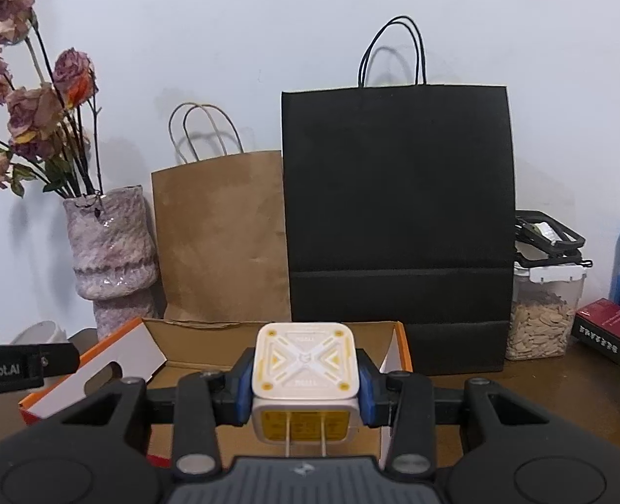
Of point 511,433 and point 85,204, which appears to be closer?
point 511,433

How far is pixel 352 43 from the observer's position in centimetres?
44.8

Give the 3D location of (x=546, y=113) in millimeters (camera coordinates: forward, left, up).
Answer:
(422, -343, 205)

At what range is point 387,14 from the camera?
1.409 ft

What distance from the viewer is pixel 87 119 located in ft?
1.751

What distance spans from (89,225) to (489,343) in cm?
53.3

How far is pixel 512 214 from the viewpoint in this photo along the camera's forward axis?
1.156ft

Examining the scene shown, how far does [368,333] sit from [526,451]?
1.143ft

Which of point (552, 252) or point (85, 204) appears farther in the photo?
point (85, 204)

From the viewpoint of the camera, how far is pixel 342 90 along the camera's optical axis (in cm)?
37.4

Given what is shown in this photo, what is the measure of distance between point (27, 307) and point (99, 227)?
1.547 ft

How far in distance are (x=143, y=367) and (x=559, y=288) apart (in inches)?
20.65

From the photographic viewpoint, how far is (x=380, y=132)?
372 mm

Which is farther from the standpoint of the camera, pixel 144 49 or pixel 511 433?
pixel 144 49

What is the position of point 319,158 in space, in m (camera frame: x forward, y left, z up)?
(0.388, -0.010, 0.101)

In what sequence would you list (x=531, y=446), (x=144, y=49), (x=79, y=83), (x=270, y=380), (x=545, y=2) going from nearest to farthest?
(x=531, y=446) → (x=270, y=380) → (x=79, y=83) → (x=545, y=2) → (x=144, y=49)

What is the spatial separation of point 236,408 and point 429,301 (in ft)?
1.098

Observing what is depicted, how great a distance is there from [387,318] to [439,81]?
325mm

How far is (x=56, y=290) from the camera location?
2.076 ft

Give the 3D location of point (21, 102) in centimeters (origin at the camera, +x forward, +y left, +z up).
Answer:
(30.6, 34.1, 18.4)

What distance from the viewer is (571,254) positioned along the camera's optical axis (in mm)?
362

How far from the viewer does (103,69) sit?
0.511 meters

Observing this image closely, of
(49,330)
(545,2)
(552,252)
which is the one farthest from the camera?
(545,2)
